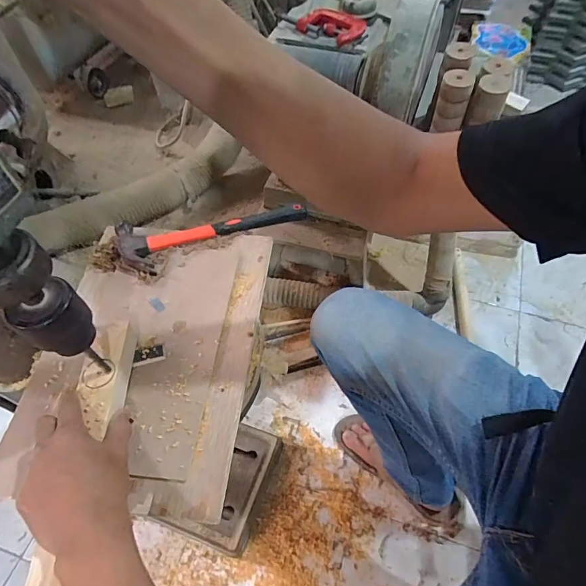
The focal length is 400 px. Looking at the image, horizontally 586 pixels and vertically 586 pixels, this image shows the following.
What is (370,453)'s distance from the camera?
81.4cm

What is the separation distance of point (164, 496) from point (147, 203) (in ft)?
3.426

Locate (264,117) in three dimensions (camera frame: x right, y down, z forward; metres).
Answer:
(-0.020, -0.118, 0.281)

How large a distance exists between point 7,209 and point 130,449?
0.269m

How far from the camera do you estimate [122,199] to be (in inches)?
49.69

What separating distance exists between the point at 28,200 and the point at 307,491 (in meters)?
0.750

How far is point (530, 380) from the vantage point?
47.7cm

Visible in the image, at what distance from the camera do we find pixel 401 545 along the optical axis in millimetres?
745

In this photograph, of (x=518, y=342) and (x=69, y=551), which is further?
(x=518, y=342)

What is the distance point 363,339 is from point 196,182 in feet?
2.985

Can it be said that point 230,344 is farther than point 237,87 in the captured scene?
Yes

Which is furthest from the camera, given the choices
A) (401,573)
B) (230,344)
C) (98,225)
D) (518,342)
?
(98,225)

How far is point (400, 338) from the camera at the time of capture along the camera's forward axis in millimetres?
495

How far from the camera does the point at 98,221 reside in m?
1.195

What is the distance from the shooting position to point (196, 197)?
125.8 centimetres

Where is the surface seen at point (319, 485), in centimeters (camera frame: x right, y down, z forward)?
(5.5, 40.7, 81.1)

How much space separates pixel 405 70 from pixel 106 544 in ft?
2.155

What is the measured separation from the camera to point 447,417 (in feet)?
1.526

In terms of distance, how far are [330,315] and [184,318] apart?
18.9 cm

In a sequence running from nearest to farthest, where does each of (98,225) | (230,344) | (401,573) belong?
1. (230,344)
2. (401,573)
3. (98,225)

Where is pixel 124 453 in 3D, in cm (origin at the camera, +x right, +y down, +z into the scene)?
(-15.6, 15.0, 36.1)

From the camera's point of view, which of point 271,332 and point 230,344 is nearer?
point 230,344

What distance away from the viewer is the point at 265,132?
28.9cm
